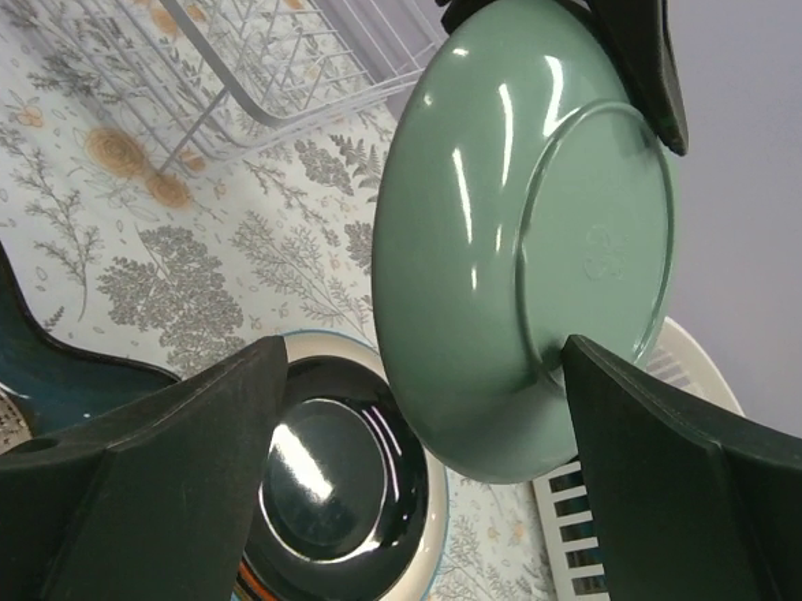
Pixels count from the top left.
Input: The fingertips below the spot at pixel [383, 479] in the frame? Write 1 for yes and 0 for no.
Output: 0
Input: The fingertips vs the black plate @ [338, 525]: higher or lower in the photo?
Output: higher
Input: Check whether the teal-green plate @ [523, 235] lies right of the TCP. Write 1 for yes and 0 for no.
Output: 1
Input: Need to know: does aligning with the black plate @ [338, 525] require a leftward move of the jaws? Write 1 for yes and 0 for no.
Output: 1
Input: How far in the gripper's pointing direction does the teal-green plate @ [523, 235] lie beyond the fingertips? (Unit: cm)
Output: 1.4
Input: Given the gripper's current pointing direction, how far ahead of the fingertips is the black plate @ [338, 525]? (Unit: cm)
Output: 1.3
